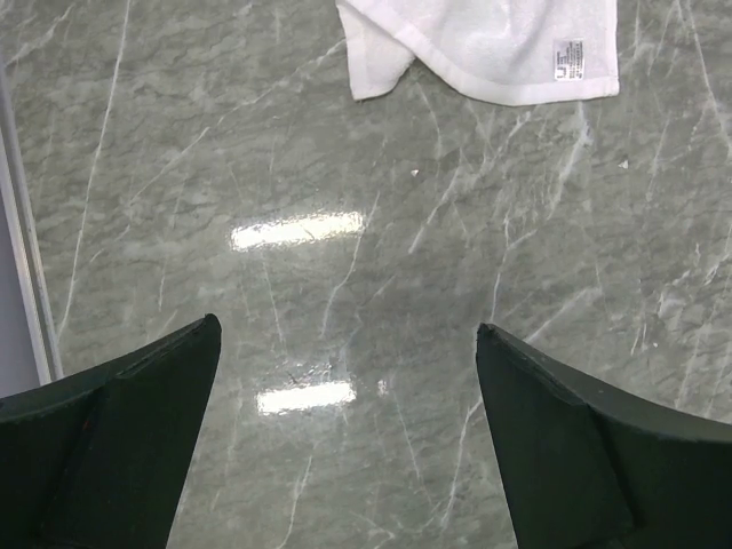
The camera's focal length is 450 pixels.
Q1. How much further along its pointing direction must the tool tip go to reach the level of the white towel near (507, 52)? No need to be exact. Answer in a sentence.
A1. The along-axis distance from the fingertips to the white towel near (507, 52) works out to 12 inches.

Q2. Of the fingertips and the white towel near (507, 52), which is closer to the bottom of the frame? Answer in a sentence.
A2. The fingertips are nearer the bottom of the frame than the white towel near (507, 52).

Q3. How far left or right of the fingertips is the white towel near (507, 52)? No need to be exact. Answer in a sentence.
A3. Relative to the jaws, the side-to-side position of the white towel near (507, 52) is 5 inches to the right.

